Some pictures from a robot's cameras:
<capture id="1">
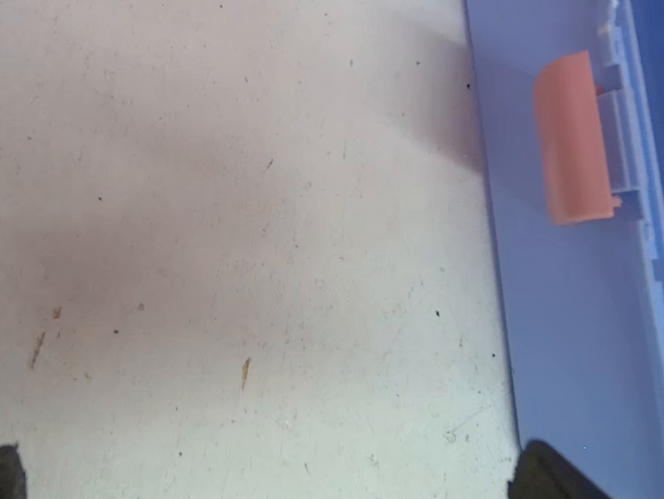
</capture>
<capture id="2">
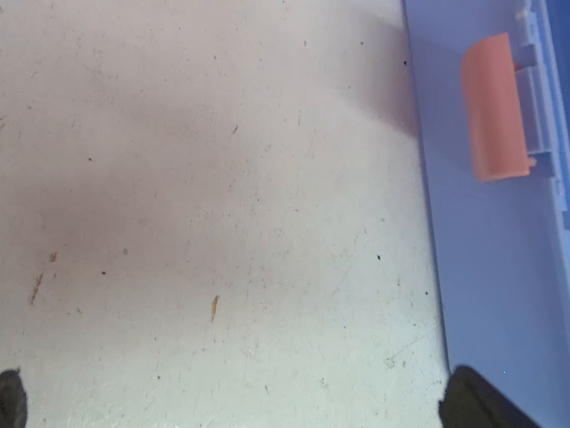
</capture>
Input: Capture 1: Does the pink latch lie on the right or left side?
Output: Right.
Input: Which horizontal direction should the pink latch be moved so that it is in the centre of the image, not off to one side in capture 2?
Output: Left.
